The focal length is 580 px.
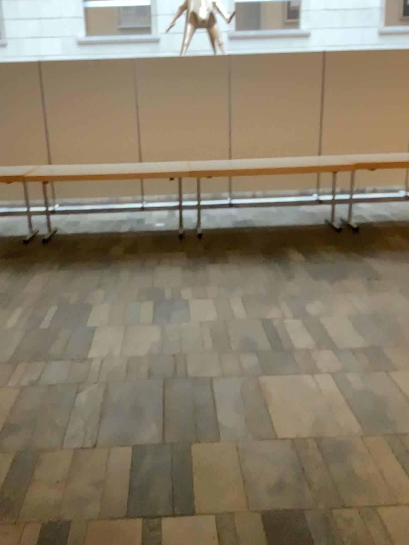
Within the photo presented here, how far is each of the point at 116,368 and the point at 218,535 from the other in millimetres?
1421

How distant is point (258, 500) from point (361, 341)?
1.64m

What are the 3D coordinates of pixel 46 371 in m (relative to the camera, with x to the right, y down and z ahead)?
(-0.91, 0.57, 3.28)

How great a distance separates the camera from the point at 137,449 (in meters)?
2.55

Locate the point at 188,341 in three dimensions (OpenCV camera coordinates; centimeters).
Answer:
(-10, 44, 364)

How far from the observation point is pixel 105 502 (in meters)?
2.22

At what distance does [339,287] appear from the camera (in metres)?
4.56

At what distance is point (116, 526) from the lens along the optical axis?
209 cm

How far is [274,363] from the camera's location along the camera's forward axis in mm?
3342

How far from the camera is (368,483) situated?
2.31m

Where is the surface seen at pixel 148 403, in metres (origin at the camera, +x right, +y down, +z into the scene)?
(-0.29, 0.67, 2.92)

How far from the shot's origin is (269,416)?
279 centimetres

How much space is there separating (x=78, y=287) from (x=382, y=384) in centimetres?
261

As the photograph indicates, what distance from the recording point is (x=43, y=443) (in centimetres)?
259

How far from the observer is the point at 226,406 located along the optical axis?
114 inches
